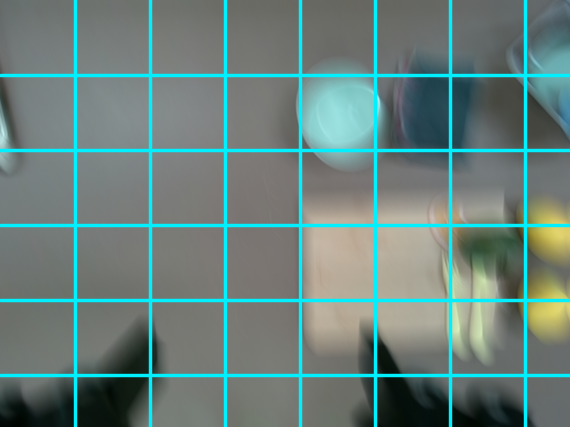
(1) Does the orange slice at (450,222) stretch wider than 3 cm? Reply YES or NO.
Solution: YES.
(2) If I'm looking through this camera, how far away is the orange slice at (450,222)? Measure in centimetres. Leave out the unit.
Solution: 54.8
